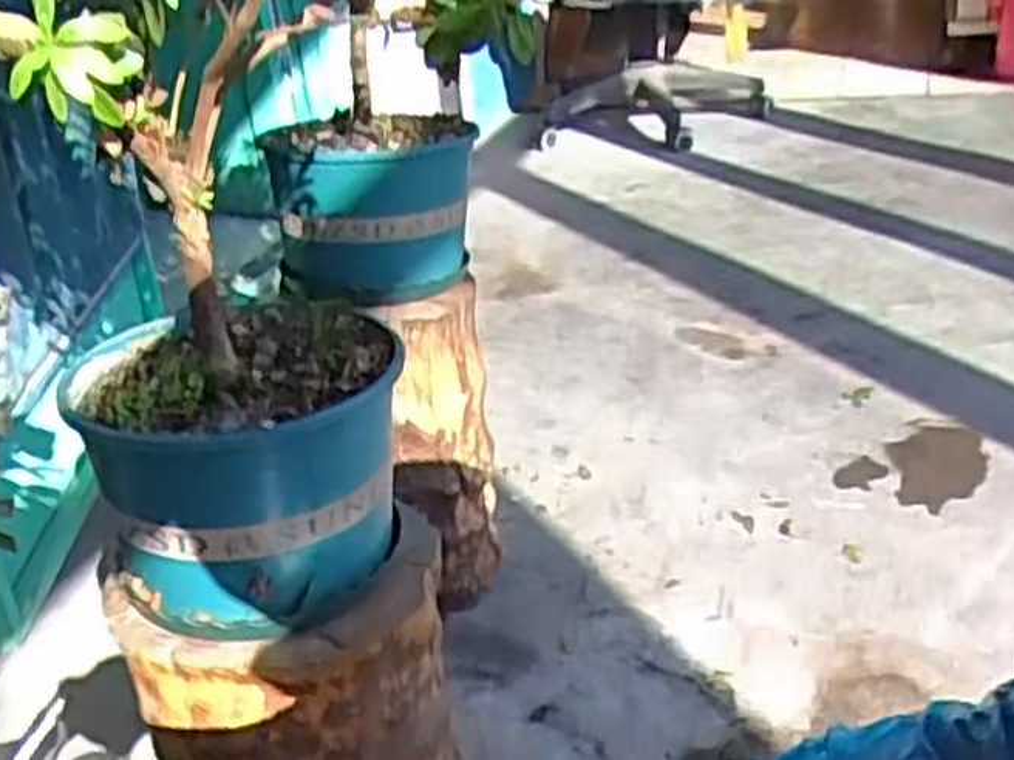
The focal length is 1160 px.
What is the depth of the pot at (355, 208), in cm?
107.4
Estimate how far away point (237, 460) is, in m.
0.652
